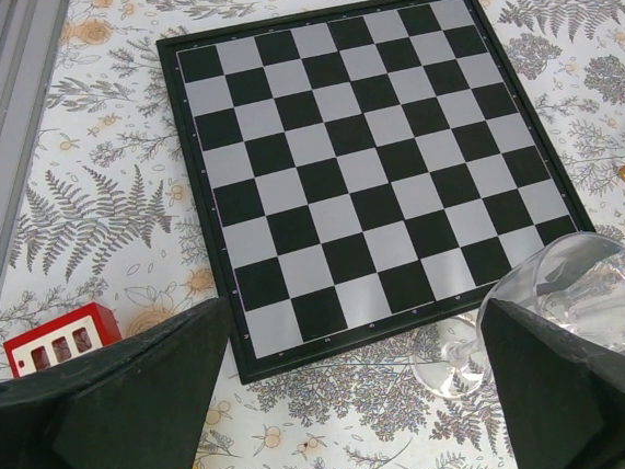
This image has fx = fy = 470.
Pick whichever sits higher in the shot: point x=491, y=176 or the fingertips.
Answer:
point x=491, y=176
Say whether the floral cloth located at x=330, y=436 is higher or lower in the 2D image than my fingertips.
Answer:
lower
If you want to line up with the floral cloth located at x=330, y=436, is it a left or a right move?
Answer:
left
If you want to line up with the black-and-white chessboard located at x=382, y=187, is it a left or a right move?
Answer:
right
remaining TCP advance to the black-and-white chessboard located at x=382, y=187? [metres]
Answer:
approx. 0.216m
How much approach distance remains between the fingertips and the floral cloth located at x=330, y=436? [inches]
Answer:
approx. 1.5in
